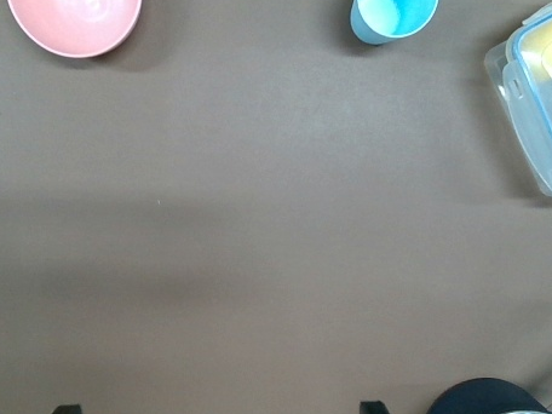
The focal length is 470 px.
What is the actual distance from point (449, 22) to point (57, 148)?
46.3cm

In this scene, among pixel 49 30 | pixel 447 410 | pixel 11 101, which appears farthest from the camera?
pixel 447 410

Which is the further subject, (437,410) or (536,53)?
(437,410)

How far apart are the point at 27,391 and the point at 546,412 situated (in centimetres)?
62.1

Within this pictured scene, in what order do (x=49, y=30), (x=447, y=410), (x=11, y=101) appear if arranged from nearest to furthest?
(x=49, y=30), (x=11, y=101), (x=447, y=410)

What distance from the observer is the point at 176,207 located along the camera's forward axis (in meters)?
0.546

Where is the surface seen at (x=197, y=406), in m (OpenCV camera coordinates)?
(-0.100, 0.255, 0.580)

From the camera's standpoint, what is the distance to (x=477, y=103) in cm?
55.1

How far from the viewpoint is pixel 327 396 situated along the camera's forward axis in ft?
1.927

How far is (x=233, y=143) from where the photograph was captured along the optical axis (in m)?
0.540

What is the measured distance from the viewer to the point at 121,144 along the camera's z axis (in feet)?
1.750

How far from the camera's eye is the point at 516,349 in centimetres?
59.2

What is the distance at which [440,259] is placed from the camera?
1.876 ft

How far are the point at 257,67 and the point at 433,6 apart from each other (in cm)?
18.8

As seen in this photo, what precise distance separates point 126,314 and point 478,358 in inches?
17.56

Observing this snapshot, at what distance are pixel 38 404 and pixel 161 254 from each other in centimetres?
25.9

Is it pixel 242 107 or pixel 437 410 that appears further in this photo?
pixel 437 410

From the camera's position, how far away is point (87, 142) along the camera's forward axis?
0.531 m

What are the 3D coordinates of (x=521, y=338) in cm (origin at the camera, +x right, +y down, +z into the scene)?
(30.8, 16.6, 59.1)

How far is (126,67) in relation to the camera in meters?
0.523

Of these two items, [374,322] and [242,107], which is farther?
[374,322]

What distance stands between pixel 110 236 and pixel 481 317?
1.524 feet

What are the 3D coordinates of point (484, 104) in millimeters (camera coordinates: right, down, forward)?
(237, -116, 551)
